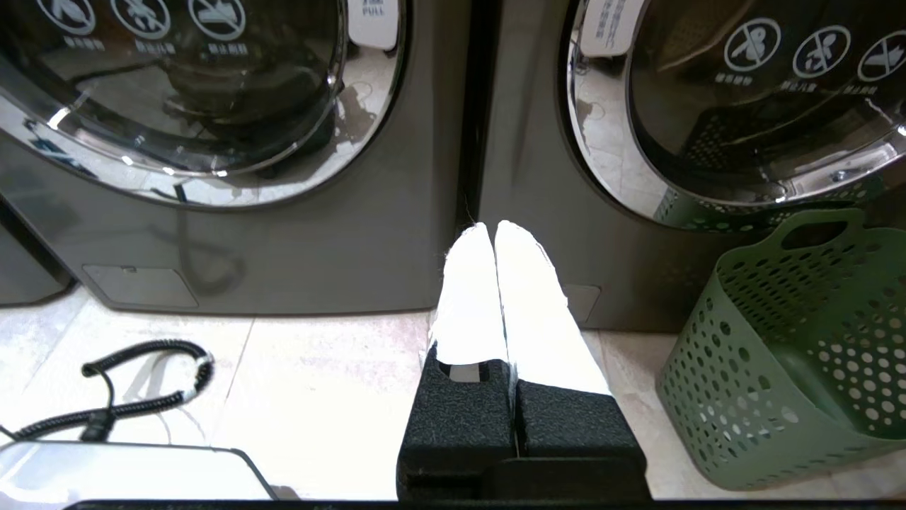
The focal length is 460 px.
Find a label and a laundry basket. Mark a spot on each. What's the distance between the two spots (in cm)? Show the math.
Label: at (372, 22), depth ≈ 48.3 cm
Laundry basket: at (781, 380), depth ≈ 51.5 cm
Difference in the image plane ≈ 59.5 cm
Depth difference = 51.5 − 48.3 = 3.2 cm
Total distance = √(difference in the image plane² + depth difference²) = √(59.5² + 3.2²) = 59.6 cm
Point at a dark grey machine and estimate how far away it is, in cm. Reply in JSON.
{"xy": [231, 129], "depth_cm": 57.7}
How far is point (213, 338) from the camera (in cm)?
84.3
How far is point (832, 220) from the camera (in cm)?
63.1
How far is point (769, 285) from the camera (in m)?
0.725
